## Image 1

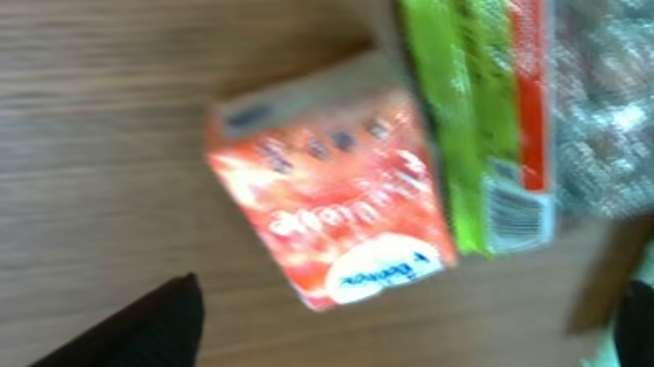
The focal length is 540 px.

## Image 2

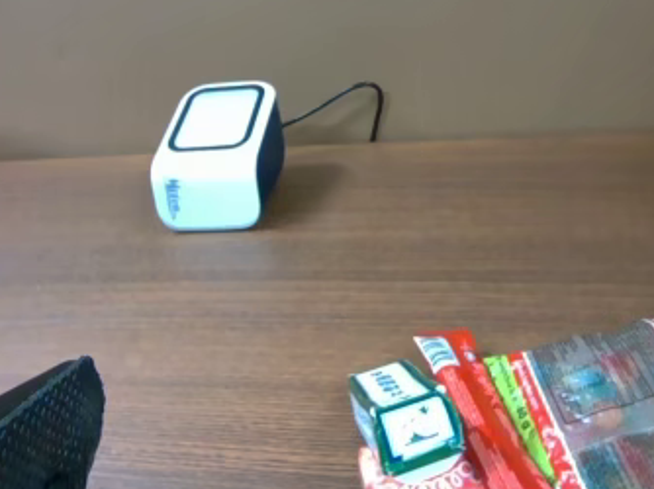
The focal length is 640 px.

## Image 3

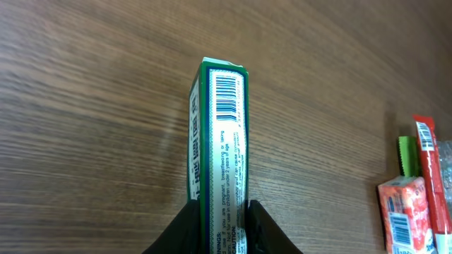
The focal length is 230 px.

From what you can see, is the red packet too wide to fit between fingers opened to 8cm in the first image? No.
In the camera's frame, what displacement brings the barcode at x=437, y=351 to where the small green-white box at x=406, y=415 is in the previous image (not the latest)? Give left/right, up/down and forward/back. 1.6cm to the left; 1.1cm down; 5.7cm back.
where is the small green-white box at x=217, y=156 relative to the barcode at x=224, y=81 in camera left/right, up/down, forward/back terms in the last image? 0.3cm to the left; 2.8cm down; 0.6cm back.
